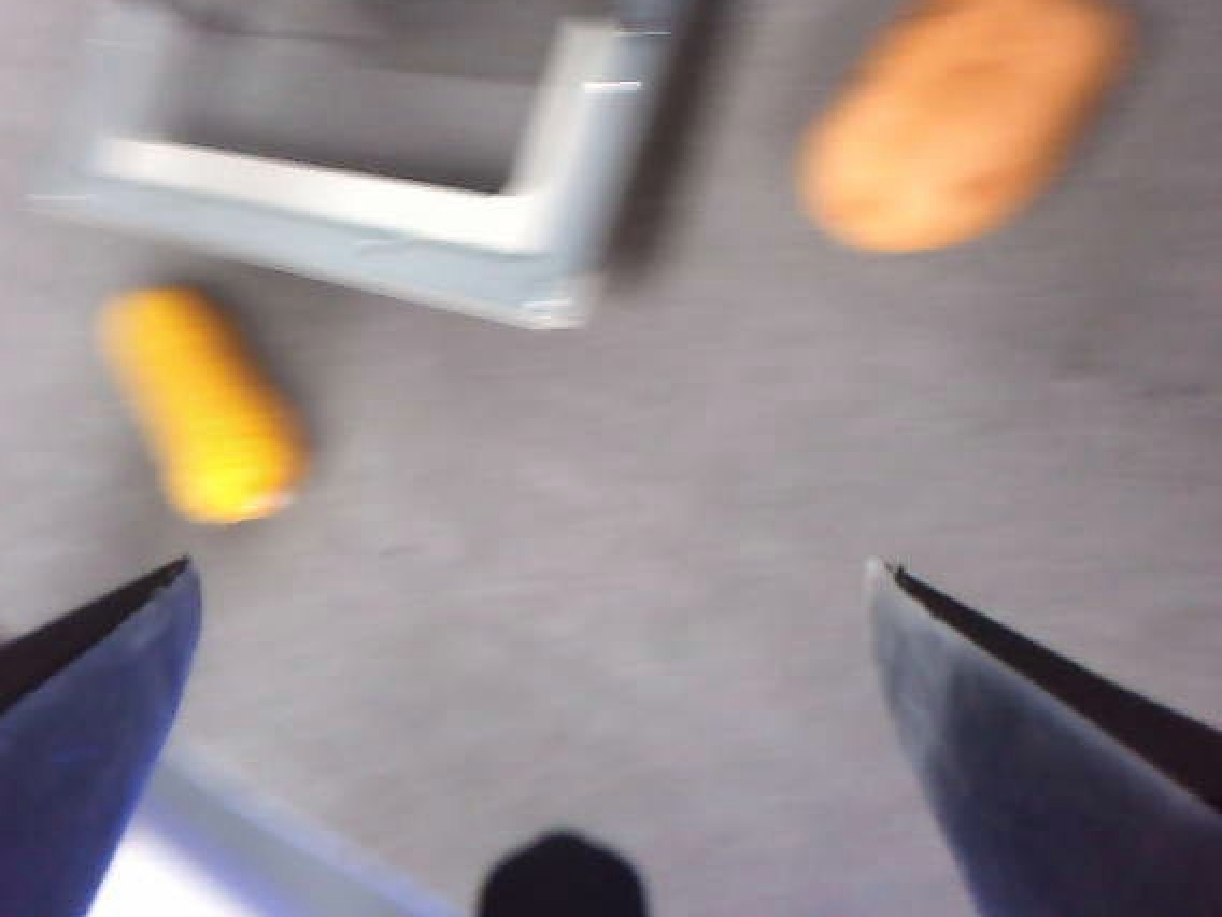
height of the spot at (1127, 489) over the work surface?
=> 0.0 inches
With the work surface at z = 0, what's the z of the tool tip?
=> 8.4 inches
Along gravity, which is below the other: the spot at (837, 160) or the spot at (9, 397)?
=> The spot at (9, 397)
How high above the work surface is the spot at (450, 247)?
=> 1.6 inches
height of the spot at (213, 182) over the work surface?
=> 1.4 inches
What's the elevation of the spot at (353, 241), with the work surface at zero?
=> 1.6 inches
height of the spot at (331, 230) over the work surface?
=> 1.6 inches
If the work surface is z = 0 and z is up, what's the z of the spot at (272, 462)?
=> 0.8 inches
